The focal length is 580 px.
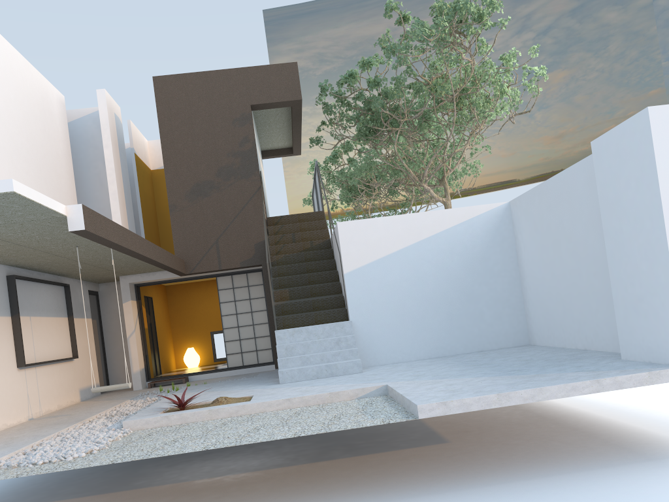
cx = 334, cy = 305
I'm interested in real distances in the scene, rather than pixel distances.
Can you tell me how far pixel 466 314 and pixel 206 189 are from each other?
536 centimetres

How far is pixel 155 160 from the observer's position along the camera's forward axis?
1422 centimetres

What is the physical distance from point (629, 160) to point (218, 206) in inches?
291

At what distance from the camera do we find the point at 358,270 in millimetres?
8804

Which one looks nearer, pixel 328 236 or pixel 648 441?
pixel 648 441

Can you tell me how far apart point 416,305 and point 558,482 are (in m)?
4.46

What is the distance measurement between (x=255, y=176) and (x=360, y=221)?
3019mm

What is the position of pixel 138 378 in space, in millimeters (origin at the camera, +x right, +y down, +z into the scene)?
(-3710, 1388, 10938)

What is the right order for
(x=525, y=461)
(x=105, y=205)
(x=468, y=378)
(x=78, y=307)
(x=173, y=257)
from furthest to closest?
(x=105, y=205)
(x=78, y=307)
(x=173, y=257)
(x=468, y=378)
(x=525, y=461)

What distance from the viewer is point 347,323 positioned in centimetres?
860

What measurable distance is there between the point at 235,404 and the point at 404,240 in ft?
12.9

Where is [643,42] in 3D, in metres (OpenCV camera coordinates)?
(10.11, -8.58, 18.85)

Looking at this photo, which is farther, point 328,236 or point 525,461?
point 328,236

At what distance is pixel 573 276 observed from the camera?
7.25m

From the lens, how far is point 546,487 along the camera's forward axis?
4585 mm

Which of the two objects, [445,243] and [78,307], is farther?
[78,307]

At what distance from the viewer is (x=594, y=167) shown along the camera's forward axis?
591cm

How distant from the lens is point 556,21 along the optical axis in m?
20.5

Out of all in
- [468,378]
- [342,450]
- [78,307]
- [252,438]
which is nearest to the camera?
[252,438]

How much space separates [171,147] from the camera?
10.8 meters

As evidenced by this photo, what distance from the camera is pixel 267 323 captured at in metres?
11.6

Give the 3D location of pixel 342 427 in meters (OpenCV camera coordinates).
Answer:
(0.06, 1.02, 4.82)

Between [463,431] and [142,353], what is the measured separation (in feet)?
22.6
